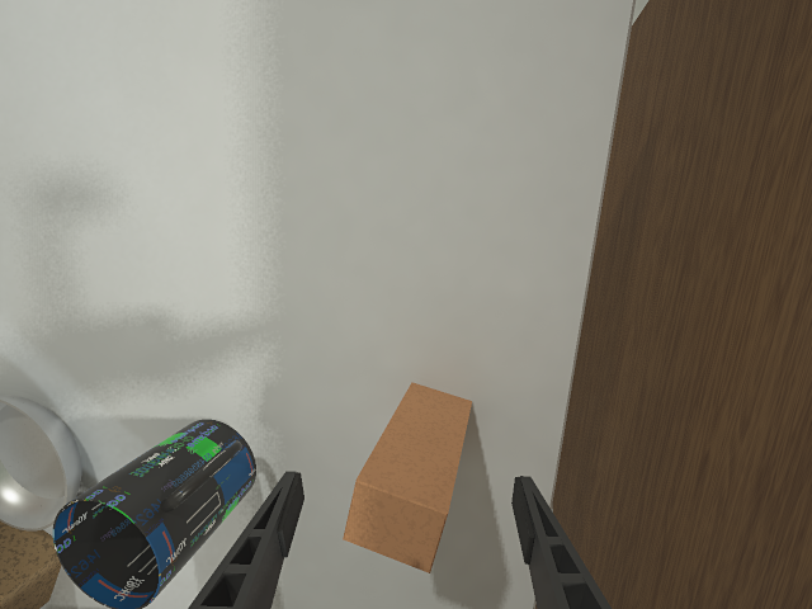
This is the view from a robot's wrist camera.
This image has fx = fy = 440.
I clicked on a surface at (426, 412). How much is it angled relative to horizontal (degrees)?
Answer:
90 degrees
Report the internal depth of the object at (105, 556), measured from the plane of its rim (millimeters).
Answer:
114 mm
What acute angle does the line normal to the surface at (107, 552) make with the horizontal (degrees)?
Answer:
1 degree
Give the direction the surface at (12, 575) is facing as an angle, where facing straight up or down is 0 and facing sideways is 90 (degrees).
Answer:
90 degrees
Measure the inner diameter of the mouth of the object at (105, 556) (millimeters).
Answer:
87 mm
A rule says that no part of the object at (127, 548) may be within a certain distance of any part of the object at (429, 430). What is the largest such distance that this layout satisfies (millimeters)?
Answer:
124 mm
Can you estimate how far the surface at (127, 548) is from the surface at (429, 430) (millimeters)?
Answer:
275 mm
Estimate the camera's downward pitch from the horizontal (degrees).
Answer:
71 degrees
